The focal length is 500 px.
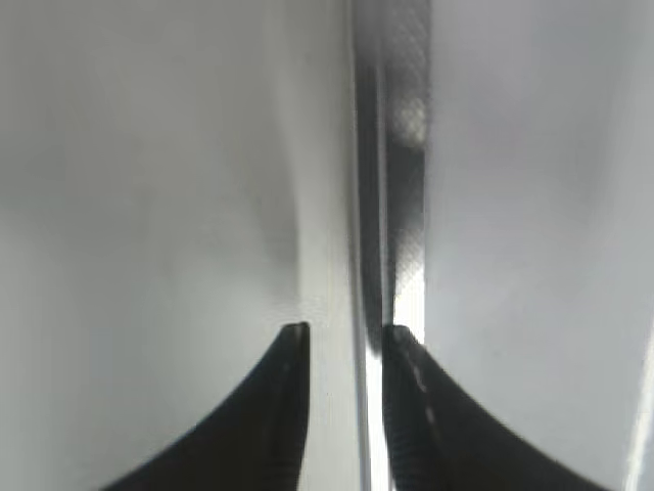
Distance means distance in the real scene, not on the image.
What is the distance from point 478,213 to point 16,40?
4.43 inches

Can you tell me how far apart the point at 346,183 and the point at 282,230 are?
0.021m

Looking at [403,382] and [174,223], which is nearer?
[403,382]

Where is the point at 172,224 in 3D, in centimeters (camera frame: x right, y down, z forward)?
(-3.9, -0.1, 12.8)

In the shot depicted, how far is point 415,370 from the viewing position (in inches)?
3.64

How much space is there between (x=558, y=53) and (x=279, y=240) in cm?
7.9

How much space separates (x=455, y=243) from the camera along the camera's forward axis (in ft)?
0.422

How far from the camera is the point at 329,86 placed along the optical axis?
0.381 feet

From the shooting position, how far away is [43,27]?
0.110m

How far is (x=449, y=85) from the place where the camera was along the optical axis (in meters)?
0.116

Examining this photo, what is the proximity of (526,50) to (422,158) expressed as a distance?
33 millimetres

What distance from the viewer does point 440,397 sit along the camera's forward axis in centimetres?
8.4

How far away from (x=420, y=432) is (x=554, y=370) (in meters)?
0.083

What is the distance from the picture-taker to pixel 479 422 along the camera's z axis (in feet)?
0.252

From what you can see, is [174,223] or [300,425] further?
[174,223]

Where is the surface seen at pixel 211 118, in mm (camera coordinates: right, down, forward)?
(-27, -26, 118)

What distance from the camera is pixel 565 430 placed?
0.492ft

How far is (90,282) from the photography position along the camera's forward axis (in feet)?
0.439

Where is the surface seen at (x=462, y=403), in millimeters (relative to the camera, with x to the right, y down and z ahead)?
(22, 28, 82)

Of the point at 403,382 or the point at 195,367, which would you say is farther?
the point at 195,367
